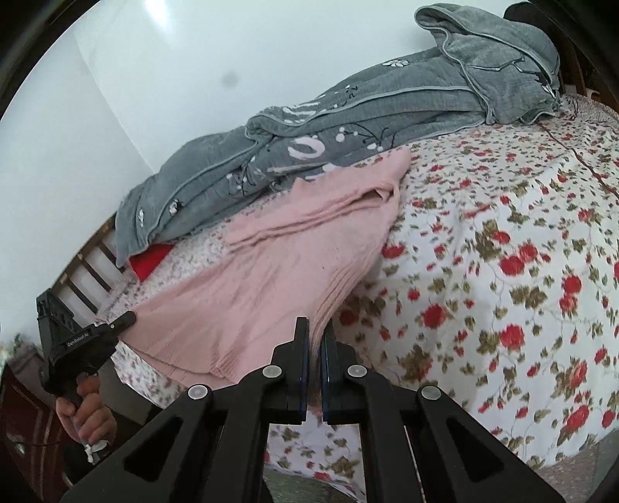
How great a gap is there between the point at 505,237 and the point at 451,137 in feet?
1.187

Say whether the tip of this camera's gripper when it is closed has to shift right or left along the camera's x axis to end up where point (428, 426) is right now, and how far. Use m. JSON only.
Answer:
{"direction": "right", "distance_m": 0.032}

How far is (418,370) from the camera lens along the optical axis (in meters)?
0.154

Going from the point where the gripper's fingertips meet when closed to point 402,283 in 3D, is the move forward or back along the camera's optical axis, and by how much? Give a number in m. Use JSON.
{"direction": "forward", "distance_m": 0.075}

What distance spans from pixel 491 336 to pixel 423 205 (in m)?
0.191

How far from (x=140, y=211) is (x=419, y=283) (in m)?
1.039

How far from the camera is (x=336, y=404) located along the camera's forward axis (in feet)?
0.221

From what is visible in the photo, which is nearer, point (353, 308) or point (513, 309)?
point (513, 309)

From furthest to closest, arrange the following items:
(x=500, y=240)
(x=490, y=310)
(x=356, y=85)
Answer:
1. (x=356, y=85)
2. (x=500, y=240)
3. (x=490, y=310)

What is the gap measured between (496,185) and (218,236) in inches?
26.38

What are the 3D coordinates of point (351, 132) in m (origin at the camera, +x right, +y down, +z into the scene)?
(0.088, -0.313, 0.499)

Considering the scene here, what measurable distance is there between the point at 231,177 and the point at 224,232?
0.560 feet

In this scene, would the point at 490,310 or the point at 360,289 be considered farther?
the point at 360,289

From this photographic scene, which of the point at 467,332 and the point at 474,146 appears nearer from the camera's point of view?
the point at 467,332

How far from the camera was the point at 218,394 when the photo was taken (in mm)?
69

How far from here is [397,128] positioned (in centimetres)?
46.7

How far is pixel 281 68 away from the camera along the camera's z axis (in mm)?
665

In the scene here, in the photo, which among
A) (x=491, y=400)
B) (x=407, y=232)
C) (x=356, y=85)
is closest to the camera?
(x=491, y=400)

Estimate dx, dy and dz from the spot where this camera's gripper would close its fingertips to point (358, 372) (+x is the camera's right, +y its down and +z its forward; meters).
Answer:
(0.015, 0.002, -0.051)

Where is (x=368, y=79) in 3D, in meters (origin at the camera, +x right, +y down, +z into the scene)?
(0.168, -0.577, 0.566)

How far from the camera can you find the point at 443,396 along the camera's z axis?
61 millimetres

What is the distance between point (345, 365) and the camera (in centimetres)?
8.4

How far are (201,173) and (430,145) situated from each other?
65.1 centimetres

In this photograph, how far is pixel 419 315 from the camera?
176 millimetres

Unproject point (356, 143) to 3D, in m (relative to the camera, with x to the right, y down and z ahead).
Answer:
(0.101, -0.289, 0.513)

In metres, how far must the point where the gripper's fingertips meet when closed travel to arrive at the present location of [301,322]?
0.019

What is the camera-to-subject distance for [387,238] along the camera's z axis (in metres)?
0.262
